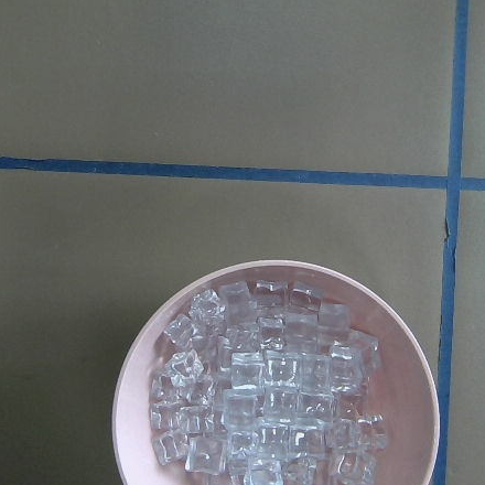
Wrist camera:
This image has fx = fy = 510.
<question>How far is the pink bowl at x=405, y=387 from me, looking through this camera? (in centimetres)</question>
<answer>I'd say 34.0 cm.</answer>
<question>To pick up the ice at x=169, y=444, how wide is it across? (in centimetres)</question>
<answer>Maybe 2.4 cm.</answer>
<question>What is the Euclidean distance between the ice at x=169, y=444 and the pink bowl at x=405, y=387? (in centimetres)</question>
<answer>Straight line: 16.7 cm.</answer>
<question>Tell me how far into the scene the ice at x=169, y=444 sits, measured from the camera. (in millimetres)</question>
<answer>About 359 mm.</answer>
